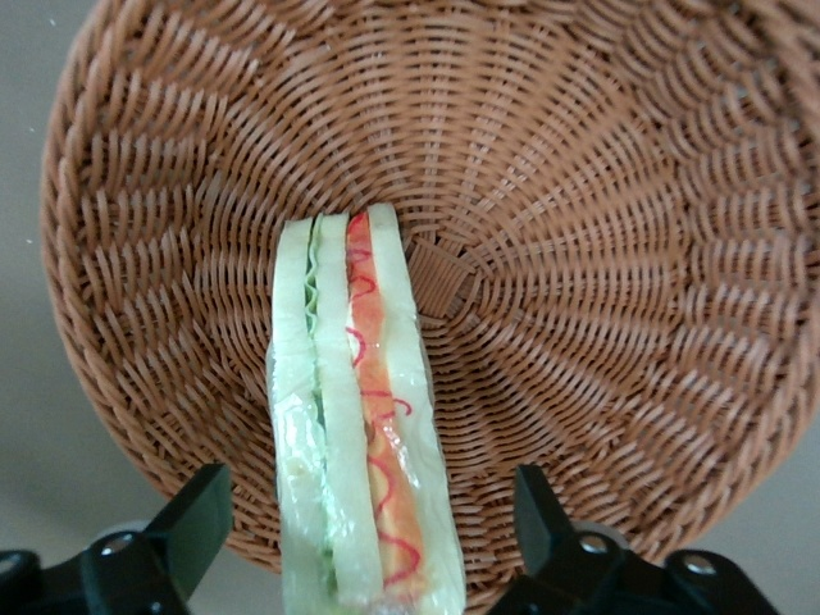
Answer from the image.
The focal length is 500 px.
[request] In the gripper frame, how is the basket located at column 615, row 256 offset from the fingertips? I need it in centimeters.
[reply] right: 9.8cm, up: 6.8cm, forward: 5.9cm
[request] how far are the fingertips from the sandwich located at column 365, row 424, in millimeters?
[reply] around 20mm
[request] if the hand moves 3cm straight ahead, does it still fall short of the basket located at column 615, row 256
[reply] yes
